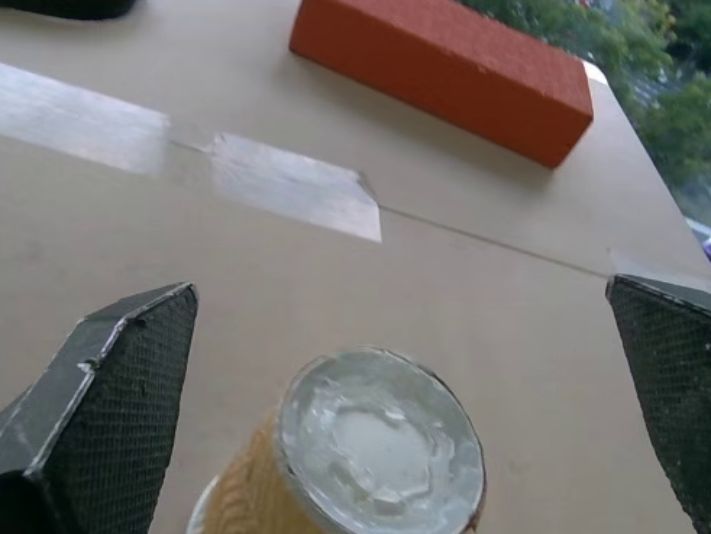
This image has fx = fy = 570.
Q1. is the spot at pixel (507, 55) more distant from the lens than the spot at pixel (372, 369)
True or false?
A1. true

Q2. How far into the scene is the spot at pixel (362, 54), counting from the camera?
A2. 40.4 cm

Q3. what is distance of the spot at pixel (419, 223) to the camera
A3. 32.8 cm

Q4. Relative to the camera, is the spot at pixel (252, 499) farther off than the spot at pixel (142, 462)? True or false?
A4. true

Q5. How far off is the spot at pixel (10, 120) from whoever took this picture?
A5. 26.1 cm

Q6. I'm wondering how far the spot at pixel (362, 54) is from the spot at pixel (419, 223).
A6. 15.3 cm

